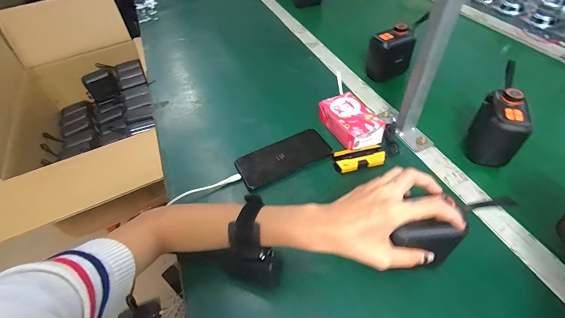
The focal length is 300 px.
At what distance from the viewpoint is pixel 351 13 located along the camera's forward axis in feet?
3.451

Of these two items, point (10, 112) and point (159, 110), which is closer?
point (159, 110)

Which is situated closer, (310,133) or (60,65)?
(310,133)

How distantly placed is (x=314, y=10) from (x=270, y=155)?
0.693 meters

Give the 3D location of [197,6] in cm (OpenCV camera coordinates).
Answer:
(-29.6, -53.0, 102.4)

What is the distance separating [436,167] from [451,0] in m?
0.237

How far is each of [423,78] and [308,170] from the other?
0.718 feet

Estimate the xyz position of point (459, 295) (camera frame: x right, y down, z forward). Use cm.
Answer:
(21.4, 16.5, 35.7)

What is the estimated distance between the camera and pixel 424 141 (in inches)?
19.52

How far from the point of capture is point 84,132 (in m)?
0.975

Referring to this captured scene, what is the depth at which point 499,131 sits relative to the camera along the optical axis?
0.441m

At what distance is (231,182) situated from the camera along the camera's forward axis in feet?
1.555

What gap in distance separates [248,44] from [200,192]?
1.603 feet

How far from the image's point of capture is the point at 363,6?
41.81 inches

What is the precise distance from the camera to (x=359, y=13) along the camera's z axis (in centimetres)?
105.9

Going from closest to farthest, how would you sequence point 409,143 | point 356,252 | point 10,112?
1. point 356,252
2. point 409,143
3. point 10,112

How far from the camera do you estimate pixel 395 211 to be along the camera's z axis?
27.8 cm

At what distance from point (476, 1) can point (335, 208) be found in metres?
0.897

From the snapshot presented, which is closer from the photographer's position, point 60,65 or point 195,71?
point 195,71

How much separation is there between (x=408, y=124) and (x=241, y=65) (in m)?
0.419

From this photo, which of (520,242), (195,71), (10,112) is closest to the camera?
(520,242)

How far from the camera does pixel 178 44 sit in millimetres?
818

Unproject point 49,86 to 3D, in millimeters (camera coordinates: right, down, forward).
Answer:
(-798, -247, 1009)
